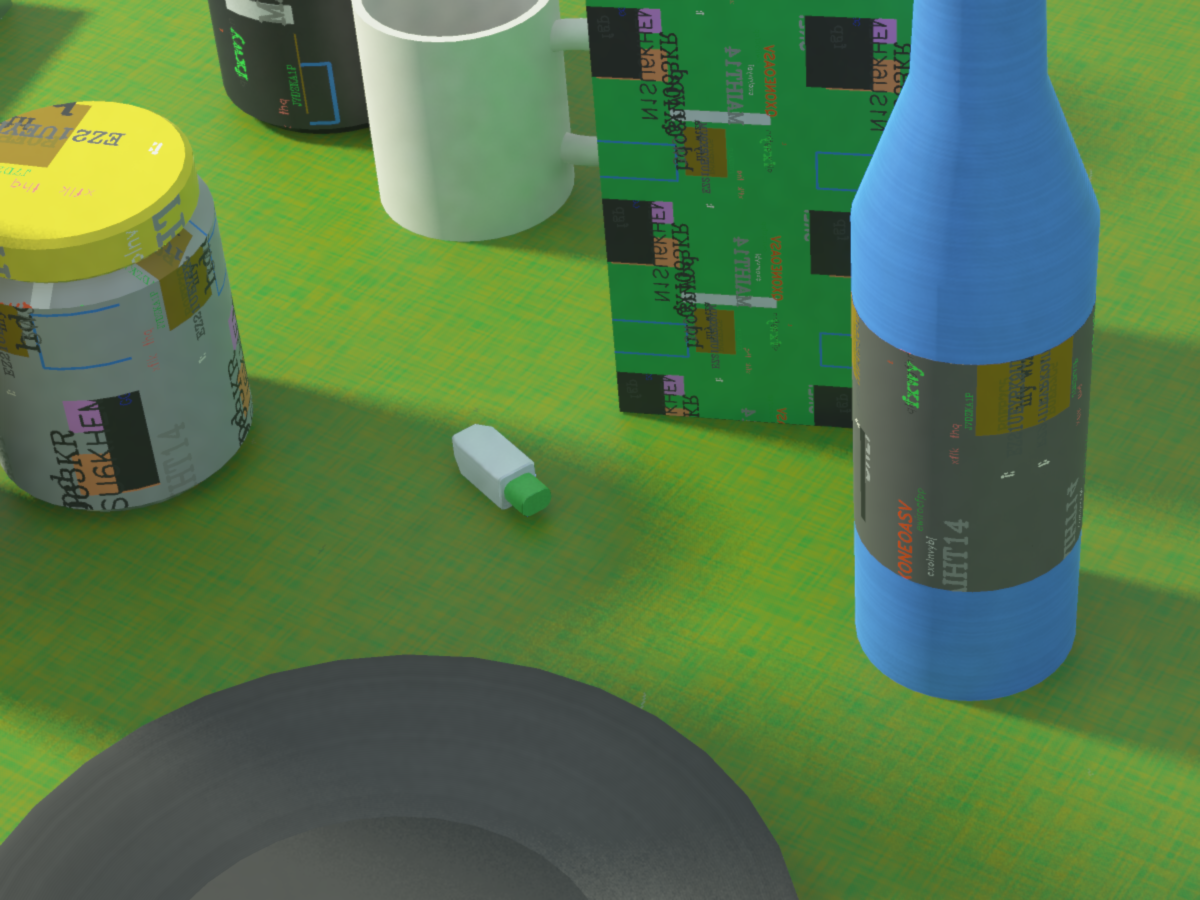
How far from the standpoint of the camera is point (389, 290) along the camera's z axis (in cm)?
89.3

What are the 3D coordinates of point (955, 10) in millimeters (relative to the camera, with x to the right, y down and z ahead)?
(79, -98, 618)

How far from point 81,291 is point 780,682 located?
0.722ft

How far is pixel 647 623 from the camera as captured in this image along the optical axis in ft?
2.52

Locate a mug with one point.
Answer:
(470, 112)

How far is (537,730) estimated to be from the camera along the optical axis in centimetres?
72.0

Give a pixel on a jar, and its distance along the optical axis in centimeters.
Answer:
[112, 311], 76.7 centimeters

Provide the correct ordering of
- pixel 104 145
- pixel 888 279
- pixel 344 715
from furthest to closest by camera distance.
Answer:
pixel 104 145 > pixel 344 715 > pixel 888 279

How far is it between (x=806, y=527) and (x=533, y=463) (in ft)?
0.27

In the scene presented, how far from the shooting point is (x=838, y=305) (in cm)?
79.5

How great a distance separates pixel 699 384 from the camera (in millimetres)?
824

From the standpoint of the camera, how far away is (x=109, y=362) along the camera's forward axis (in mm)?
777

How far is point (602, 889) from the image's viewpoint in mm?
688

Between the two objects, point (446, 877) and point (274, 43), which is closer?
point (446, 877)

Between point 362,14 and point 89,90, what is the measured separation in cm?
16.3

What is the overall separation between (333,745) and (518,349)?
18.3 cm

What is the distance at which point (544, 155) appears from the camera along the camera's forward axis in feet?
2.96

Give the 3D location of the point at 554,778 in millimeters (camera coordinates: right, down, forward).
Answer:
(-12, 85, 711)

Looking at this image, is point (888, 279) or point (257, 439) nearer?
point (888, 279)
